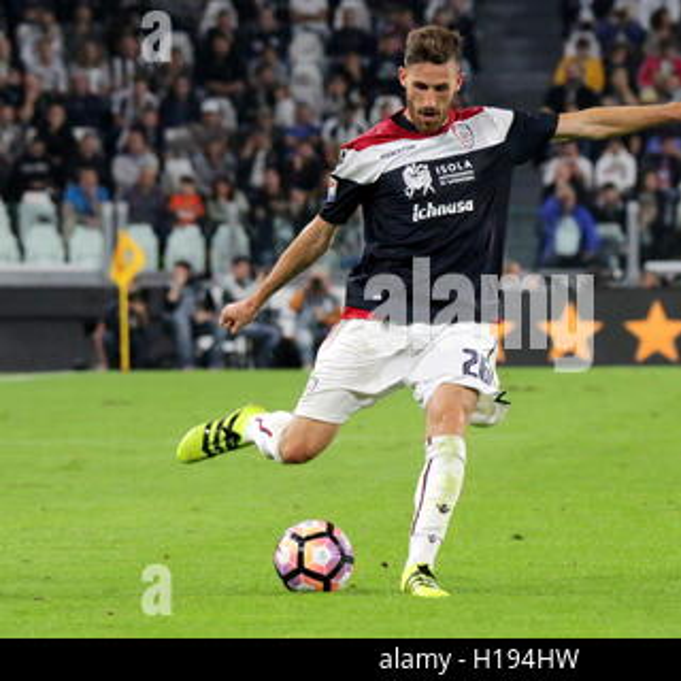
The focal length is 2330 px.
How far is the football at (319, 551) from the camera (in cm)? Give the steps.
Opposite edges: (273, 556), (354, 556)
Real size ≈ 32.8 cm
Size in pixels = 354 − 273 = 81 px
Distance = focal length × real size ÷ size in pixels = 2330 × 32.8 ÷ 81 = 943.5 cm
